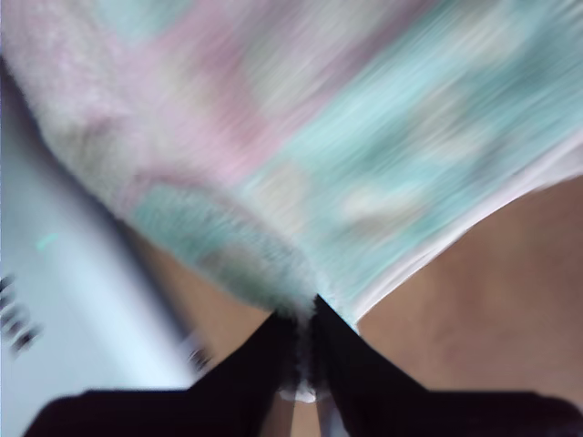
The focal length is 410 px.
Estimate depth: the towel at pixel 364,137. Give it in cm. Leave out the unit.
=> 18.6
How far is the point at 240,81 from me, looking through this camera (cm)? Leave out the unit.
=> 19.4
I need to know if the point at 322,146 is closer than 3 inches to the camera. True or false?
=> False
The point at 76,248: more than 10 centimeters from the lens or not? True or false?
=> True
